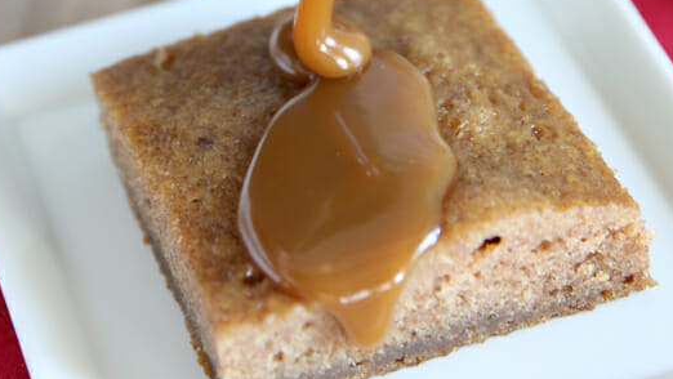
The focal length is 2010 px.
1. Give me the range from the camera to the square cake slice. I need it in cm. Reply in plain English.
Roughly 29.5cm.
